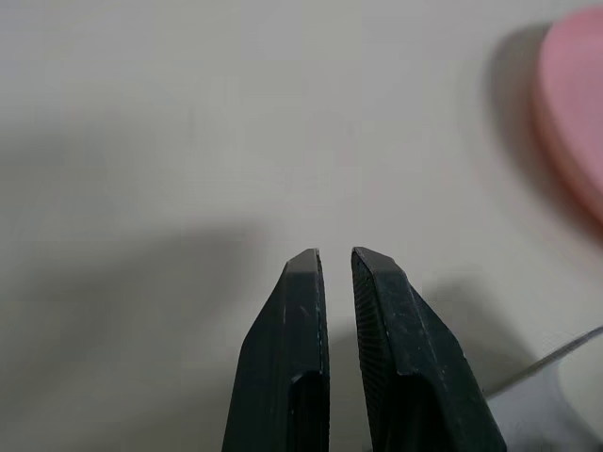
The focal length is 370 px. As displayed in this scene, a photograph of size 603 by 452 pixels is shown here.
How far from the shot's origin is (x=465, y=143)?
19.7cm

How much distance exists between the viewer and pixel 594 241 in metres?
0.185

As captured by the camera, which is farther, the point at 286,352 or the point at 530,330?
the point at 530,330

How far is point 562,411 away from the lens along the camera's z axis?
147 millimetres

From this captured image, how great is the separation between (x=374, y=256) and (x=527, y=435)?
11.5cm

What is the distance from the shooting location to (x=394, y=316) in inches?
2.61

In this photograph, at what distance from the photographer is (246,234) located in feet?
0.485

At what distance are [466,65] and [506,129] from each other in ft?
0.164

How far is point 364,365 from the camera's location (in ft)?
0.255

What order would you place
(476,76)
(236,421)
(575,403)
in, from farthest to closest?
(476,76), (575,403), (236,421)

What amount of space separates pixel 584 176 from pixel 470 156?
2.10 inches

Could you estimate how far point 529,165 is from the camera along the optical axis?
19.8 cm

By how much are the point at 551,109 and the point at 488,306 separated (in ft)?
0.375

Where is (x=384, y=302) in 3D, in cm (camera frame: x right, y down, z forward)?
(1.6, 1.4, 6.9)

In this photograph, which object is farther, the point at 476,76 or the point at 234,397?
the point at 476,76

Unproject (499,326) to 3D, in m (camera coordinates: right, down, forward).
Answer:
(0.084, 0.042, 0.156)

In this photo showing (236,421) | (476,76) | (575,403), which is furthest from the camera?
(476,76)

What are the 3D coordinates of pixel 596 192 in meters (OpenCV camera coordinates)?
(0.143, -0.017, 0.176)

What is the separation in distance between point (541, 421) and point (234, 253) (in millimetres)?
137

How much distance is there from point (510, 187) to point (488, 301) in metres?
0.067

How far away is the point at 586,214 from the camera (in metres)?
0.191

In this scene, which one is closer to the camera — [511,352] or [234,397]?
[234,397]

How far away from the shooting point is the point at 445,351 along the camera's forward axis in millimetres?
63
